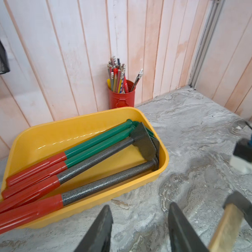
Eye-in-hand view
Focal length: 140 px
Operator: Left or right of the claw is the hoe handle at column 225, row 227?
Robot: right
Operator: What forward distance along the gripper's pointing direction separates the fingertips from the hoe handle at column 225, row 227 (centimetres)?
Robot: 7.9
